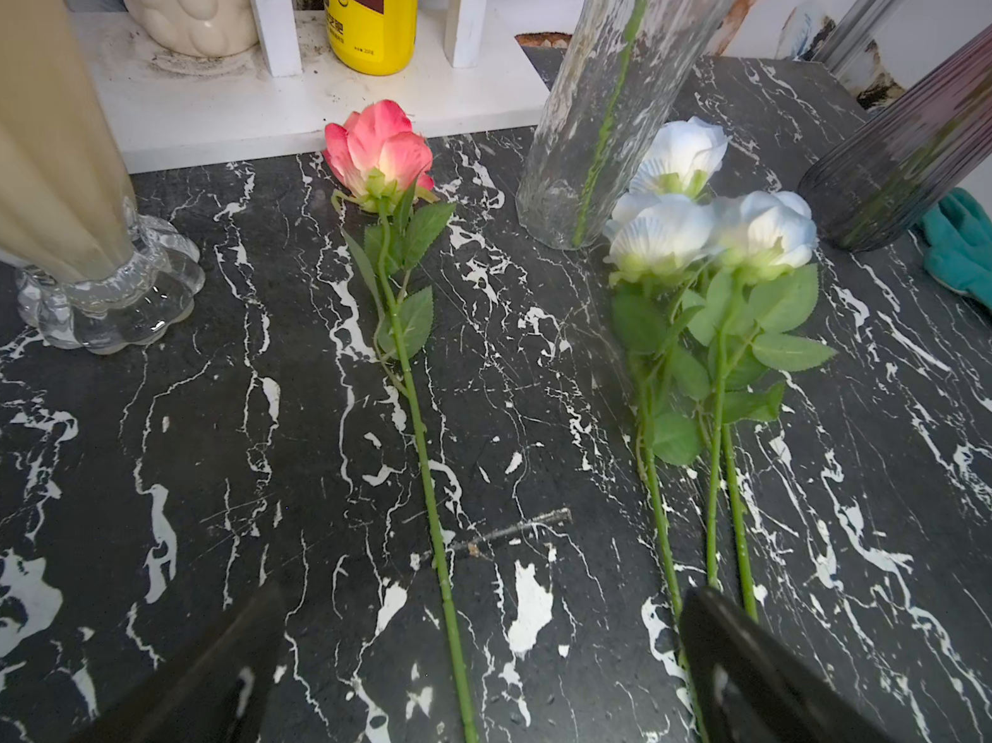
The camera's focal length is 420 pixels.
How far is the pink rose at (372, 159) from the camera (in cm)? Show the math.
True size ≈ 7.0 cm
Edge pixels: (334, 175), (424, 138)
Apparent size = √((424 - 334)² + (175 - 138)²) = 97 px
Distance from the camera = focal length × true size / apparent size = 420 × 7.0 / 97 = 30.3 cm
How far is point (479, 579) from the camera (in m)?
0.231
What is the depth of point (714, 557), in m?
0.258
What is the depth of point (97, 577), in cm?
19.8
